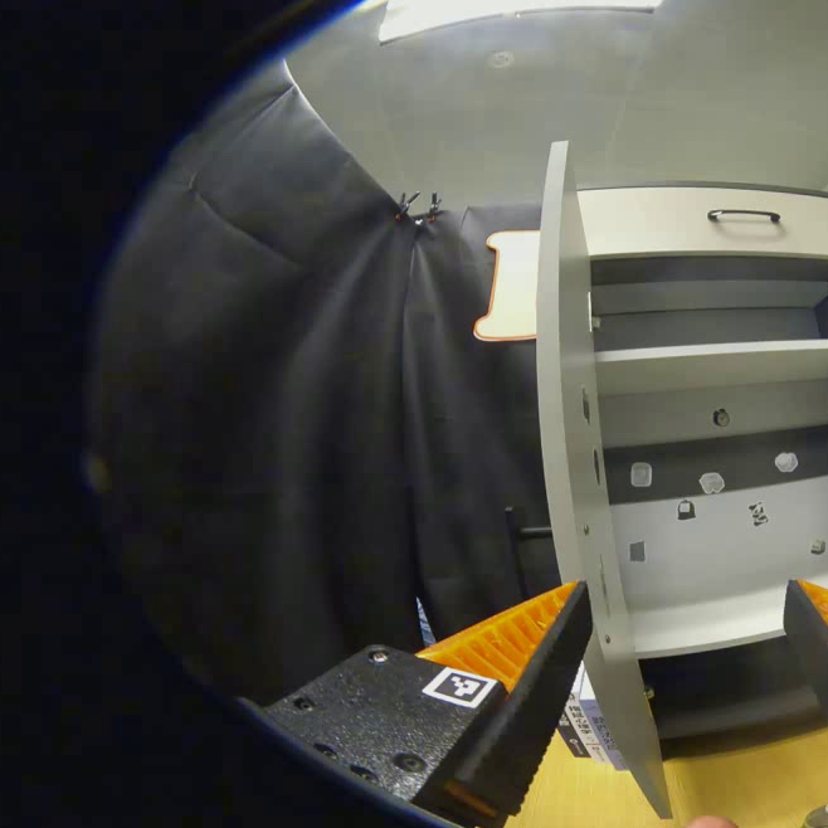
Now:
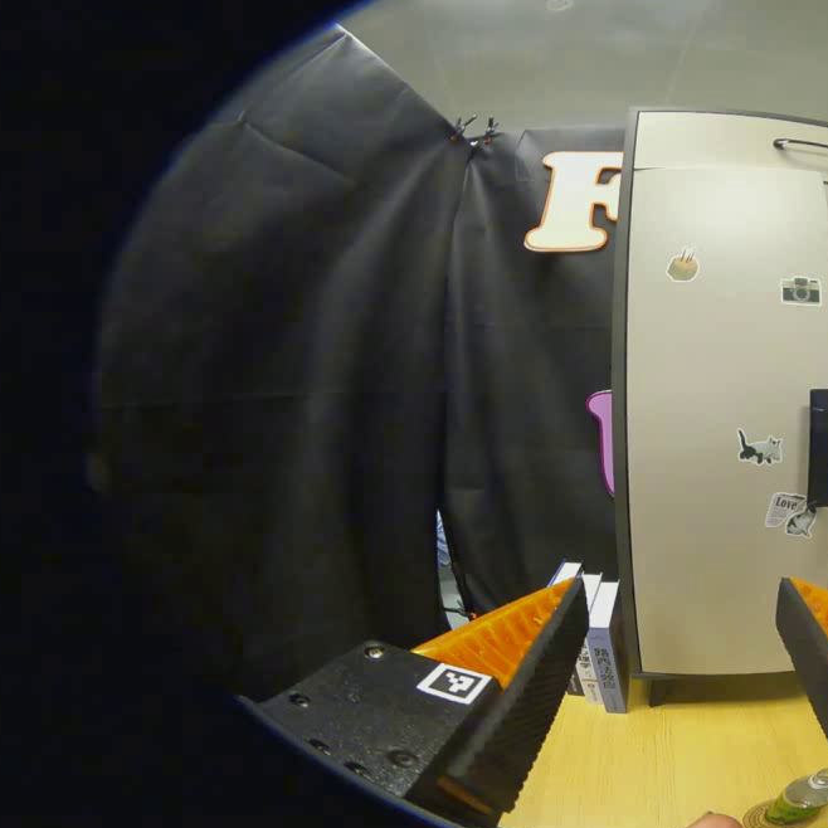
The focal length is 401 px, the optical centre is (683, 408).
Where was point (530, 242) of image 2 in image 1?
[479, 331]
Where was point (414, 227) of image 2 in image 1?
[365, 316]
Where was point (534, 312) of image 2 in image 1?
[488, 404]
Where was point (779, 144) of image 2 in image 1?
[714, 216]
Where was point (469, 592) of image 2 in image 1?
hidden
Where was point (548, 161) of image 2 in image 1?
[491, 242]
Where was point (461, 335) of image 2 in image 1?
[420, 425]
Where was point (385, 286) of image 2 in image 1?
[342, 379]
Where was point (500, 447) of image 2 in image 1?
[470, 535]
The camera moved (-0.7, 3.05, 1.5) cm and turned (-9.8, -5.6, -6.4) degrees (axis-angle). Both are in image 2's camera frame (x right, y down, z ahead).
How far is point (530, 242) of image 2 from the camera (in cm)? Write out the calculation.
Same point in image 1: (479, 331)
Lens distortion: too large to triangulate
Depth: about 74.9 cm
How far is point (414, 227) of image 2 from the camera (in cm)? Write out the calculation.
Same point in image 1: (365, 316)
Lens distortion: too large to triangulate
Depth: about 58.2 cm
